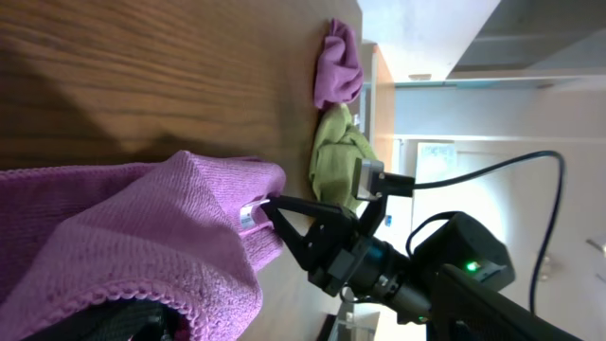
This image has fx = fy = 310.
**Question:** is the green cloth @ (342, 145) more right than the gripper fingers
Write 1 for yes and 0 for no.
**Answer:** 1

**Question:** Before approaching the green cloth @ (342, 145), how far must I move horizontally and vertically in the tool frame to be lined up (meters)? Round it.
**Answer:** You'd move 0.06m right and 0.12m down.

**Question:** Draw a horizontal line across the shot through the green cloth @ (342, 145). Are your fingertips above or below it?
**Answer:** The fingertips appear below the green cloth @ (342, 145) in the shot.

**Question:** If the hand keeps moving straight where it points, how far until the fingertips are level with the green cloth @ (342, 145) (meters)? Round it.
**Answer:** Looks like 0.43m.

